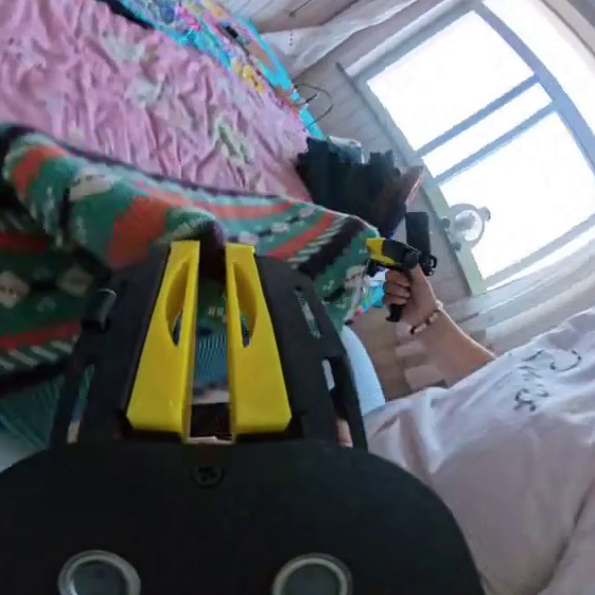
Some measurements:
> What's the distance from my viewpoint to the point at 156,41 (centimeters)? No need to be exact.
53 centimeters
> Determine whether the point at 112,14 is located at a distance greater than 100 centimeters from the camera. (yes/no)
no
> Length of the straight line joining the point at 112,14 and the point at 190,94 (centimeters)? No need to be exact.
33 centimeters
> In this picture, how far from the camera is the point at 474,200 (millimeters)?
1963 millimeters
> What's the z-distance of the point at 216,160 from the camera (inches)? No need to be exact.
24 inches
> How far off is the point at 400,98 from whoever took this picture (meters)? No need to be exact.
2.06 meters
